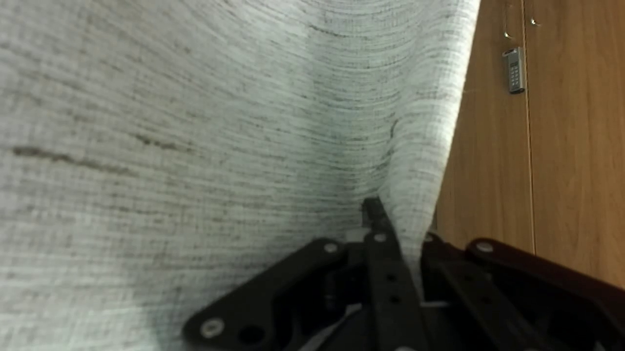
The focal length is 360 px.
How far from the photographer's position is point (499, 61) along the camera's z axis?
110.5cm

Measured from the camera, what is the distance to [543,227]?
0.961 m

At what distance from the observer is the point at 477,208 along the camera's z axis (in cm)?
115.5

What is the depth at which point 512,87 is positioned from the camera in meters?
1.064

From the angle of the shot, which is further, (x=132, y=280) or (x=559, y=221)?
(x=559, y=221)

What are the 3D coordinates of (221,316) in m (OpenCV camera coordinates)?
(-0.023, 0.035, 0.089)

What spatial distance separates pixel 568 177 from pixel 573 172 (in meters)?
0.017

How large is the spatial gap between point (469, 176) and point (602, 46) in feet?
1.587

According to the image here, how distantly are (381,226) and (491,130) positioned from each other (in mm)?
1133

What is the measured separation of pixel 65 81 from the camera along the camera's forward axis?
0.346 ft

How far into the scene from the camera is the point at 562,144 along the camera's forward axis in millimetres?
934

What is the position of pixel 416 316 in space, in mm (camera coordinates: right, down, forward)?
(23, 32, 82)

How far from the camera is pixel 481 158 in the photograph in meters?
1.152

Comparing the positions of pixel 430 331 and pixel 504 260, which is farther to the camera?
pixel 504 260

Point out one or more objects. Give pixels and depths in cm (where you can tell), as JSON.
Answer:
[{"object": "curtain", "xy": [195, 97]}, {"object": "cupboard", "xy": [493, 185], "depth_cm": 110.9}]

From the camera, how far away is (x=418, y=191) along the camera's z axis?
0.138m

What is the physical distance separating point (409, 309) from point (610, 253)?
3.269 feet

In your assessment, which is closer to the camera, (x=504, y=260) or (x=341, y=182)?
(x=504, y=260)
